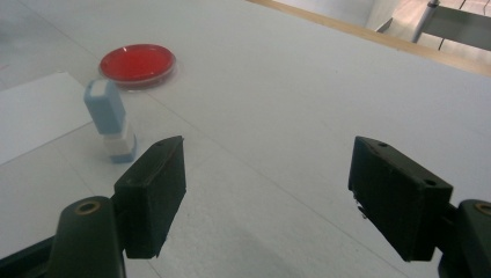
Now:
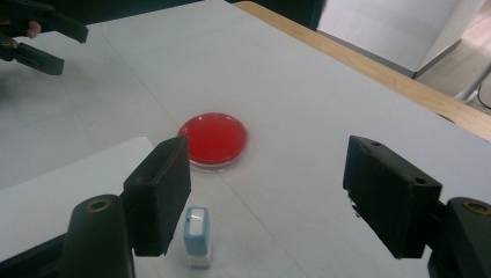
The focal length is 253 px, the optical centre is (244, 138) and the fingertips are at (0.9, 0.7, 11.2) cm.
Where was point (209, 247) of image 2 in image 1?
[123, 127]
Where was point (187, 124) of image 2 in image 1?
[109, 55]
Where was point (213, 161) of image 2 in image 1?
[137, 79]
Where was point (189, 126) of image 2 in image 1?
[112, 56]
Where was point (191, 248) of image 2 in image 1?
[101, 123]
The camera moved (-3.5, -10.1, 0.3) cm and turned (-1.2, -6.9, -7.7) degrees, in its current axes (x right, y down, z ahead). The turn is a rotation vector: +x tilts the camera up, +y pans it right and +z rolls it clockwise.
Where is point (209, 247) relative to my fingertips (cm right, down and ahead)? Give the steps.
In image 1: (123, 127)
Lens distortion: small
With the camera's turn undone = (123, 127) rotated by (1.2, 6.9, 7.7) degrees = (161, 109)
Disparity in y = 109 - 247 = -138 px
Pixels from centre = 109 - 138 = -29 px
Depth = (focal length * move down - pixels from centre * move ahead) / disparity = (253 * (-10.1) - (-29) * 0.3) / (-138) = (-2555.3 - (-8.7)) / (-138) = -2546.6 / (-138) = 18.5 cm
Right of the camera = (x - centre x) * depth / focal length = (209 - 244) * 18.5 / 253 = -2.6 cm
Down from the camera = (y - centre y) * depth / focal length = (247 - 138) * 18.5 / 253 = 8.0 cm
From the fingertips = (right, down, depth) - fingertips = (-2.6, 8.0, 18.5) - (0.9, 0.7, 11.2) = (-3.5, 7.3, 7.3) cm
Between the fingers? no
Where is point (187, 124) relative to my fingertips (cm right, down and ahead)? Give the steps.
In image 1: (109, 55)
Lens distortion: small
With the camera's turn undone = (109, 55) rotated by (1.2, 6.9, 7.7) degrees = (157, 39)
Disparity in y = 39 - 124 = -85 px
Pixels from centre = 39 - 138 = -99 px
Depth = (focal length * move down - pixels from centre * move ahead) / disparity = (253 * (-10.1) - (-99) * 0.3) / (-85) = (-2555.3 - (-29.7)) / (-85) = -2525.6 / (-85) = 29.7 cm
Right of the camera = (x - centre x) * depth / focal length = (187 - 244) * 29.7 / 253 = -6.7 cm
Down from the camera = (y - centre y) * depth / focal length = (124 - 138) * 29.7 / 253 = -1.6 cm
From the fingertips = (right, down, depth) - fingertips = (-6.7, -1.6, 29.7) - (0.9, 0.7, 11.2) = (-7.6, -2.3, 18.5) cm
Between the fingers? no
